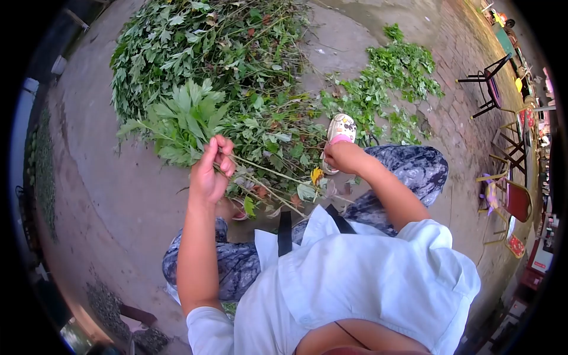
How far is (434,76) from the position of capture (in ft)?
2.491

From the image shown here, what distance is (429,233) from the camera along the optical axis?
0.179m

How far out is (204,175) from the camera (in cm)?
26.3

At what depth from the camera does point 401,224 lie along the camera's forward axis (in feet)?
1.068

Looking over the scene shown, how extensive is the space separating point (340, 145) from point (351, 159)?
4.7 centimetres

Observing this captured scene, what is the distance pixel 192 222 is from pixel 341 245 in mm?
236

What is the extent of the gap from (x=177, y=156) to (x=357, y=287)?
318 millimetres

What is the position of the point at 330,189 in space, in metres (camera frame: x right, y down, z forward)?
(0.069, 0.026, 0.287)

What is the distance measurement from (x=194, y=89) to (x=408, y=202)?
0.448 metres

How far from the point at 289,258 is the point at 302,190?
113mm

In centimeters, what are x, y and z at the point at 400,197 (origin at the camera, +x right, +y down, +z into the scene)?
(22.5, 4.9, 30.9)

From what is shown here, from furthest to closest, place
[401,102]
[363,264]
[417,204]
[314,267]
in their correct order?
[401,102] > [417,204] > [314,267] > [363,264]

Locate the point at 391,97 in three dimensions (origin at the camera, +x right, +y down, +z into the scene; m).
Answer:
(0.535, -0.390, 0.760)

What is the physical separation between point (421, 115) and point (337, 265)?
99.6cm

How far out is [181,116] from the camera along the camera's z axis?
0.776ft

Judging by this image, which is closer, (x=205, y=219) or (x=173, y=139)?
(x=173, y=139)

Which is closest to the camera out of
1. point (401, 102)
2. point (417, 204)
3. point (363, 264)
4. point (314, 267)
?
point (363, 264)

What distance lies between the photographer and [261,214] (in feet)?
2.649

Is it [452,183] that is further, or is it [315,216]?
[452,183]

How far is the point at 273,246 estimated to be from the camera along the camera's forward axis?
401 millimetres

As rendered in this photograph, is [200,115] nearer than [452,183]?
Yes

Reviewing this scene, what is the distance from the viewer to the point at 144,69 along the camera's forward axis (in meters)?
0.353

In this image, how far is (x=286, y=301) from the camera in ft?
0.633
